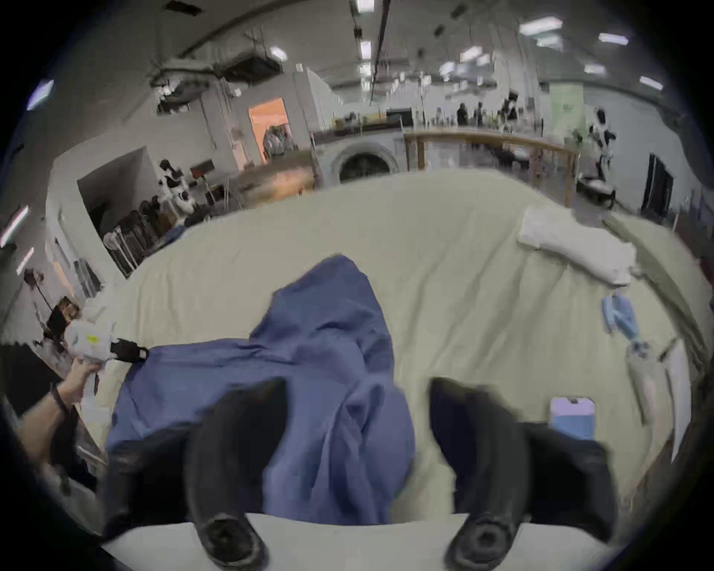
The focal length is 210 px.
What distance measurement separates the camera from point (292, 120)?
4.594 m

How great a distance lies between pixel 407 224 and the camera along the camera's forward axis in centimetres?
47.2

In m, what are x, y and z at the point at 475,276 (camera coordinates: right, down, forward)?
(0.193, -0.016, 0.310)

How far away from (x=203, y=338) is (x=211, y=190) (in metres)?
5.733

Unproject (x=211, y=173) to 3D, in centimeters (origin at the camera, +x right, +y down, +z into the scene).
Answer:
(-385.2, -297.8, 419.5)

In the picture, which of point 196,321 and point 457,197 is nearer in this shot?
point 196,321

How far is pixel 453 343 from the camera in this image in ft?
0.776

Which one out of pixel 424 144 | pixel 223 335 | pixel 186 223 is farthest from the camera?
pixel 186 223

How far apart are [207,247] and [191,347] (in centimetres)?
49.8

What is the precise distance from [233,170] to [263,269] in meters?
6.277

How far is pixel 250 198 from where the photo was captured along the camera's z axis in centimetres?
177.5

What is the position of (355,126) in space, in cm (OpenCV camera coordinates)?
(-0.8, -101.2, 109.9)

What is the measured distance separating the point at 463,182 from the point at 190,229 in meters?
1.402

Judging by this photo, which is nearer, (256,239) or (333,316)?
(333,316)

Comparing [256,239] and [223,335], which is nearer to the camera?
[223,335]

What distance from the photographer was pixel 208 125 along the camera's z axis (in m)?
3.786

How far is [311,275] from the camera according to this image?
0.352 meters

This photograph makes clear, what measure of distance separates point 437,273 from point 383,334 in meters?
0.155

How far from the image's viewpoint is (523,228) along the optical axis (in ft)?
1.158

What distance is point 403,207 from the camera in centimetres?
54.6

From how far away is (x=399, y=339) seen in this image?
0.853 feet

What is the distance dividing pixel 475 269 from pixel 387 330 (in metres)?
0.189

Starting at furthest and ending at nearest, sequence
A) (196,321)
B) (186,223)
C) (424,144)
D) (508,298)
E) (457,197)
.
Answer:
(186,223) → (424,144) → (457,197) → (196,321) → (508,298)
